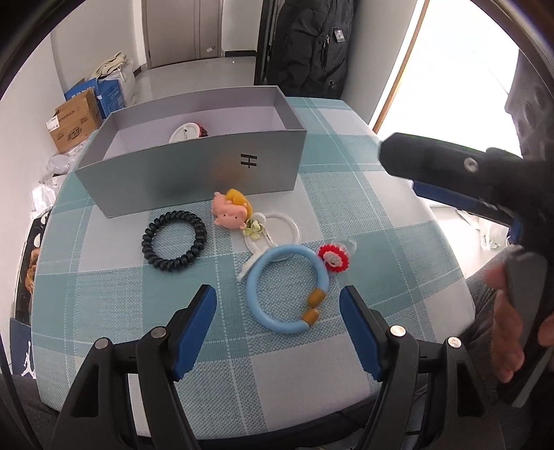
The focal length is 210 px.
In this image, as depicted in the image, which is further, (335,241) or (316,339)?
(335,241)

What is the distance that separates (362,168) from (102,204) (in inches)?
10.34

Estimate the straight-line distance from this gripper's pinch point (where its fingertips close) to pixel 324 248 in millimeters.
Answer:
44

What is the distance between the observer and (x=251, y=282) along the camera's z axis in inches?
5.18

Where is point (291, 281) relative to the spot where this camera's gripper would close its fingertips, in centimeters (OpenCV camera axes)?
(1.0, -0.4, 1.4)

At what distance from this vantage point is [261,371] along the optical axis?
0.11 metres

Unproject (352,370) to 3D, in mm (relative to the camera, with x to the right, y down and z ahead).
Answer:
(50, 89, 115)

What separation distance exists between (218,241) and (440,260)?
0.681ft

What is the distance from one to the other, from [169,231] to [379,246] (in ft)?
0.56

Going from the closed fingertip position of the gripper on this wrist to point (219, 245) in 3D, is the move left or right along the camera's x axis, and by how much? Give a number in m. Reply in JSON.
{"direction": "left", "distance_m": 0.042}

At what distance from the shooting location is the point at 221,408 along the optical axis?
0.10 m

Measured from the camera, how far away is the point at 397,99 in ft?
1.06

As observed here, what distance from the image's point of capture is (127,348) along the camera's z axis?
6.1cm

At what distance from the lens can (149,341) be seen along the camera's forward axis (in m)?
0.06

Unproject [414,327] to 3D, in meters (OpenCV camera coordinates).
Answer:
(0.109, 0.072, 0.132)

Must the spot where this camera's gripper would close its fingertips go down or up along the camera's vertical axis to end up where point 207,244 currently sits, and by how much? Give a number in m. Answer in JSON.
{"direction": "up", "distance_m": 0.029}

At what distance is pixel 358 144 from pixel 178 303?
26.2 cm

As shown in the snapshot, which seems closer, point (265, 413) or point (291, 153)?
point (265, 413)

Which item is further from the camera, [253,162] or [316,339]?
[253,162]

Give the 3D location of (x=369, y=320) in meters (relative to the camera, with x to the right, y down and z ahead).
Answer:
(0.038, 0.035, 0.077)

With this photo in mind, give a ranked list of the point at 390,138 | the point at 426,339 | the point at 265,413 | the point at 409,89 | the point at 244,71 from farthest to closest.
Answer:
the point at 244,71, the point at 409,89, the point at 426,339, the point at 265,413, the point at 390,138

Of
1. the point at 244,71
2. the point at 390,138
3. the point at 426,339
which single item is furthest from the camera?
the point at 244,71

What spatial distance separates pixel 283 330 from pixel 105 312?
13.1cm

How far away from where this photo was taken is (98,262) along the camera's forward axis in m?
0.13

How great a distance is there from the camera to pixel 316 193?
7.42 inches

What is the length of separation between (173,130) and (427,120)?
544mm

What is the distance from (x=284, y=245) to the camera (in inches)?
5.64
